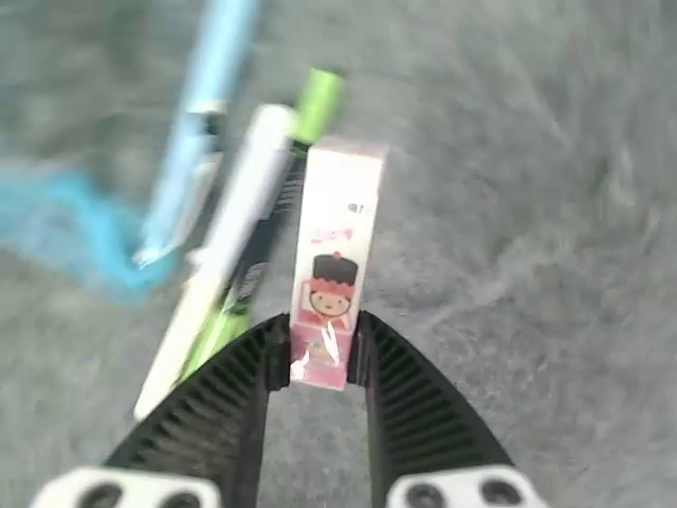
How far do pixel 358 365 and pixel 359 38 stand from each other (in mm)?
116

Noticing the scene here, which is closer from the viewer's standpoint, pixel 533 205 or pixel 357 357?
pixel 357 357

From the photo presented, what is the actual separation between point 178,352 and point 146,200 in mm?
62

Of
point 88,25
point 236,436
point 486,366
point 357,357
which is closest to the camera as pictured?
point 236,436

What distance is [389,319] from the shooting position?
20.1 cm

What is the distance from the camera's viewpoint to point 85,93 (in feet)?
0.570

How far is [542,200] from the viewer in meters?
0.188

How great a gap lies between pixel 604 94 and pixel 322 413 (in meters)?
0.171

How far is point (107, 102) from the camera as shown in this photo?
0.175 metres

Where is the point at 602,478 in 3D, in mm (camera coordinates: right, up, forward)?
(119, -105, 224)

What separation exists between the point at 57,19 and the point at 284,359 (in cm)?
14.7

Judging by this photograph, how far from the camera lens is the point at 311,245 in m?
0.109

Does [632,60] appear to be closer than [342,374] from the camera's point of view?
No

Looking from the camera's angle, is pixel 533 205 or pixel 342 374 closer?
pixel 342 374

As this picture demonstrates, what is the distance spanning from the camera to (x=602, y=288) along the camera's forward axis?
0.653 ft

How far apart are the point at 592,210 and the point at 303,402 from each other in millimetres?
145

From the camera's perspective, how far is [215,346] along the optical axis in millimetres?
194

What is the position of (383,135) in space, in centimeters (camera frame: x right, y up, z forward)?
(1.3, 4.5, 18.1)

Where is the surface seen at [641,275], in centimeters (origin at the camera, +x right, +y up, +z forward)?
(12.1, -0.9, 19.8)

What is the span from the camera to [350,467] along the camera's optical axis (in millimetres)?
217

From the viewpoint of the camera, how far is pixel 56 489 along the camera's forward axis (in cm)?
7.0

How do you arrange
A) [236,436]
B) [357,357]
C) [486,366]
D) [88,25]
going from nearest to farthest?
[236,436], [357,357], [88,25], [486,366]

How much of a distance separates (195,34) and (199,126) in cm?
3.2
